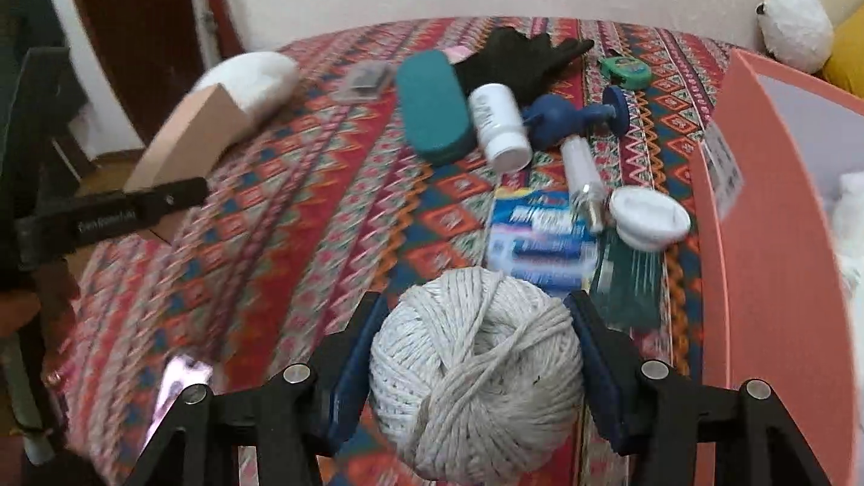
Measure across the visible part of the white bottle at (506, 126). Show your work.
Physical size: about 4.1 cm
Edge pixels: (477, 134), (522, 122)
Size in pixels = sqrt((522 - 477)^2 + (134 - 122)^2) = 47 px
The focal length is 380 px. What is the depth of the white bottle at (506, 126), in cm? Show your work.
Depth = focal length * physical size / size in pixels = 380 * 4.1 / 47 = 33.1 cm
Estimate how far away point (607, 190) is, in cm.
28.8
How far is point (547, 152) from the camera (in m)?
0.35
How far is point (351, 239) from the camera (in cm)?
29.9
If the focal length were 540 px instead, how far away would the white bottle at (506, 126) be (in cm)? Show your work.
Depth = focal length * physical size / size in pixels = 540 * 4.1 / 47 = 47.1 cm
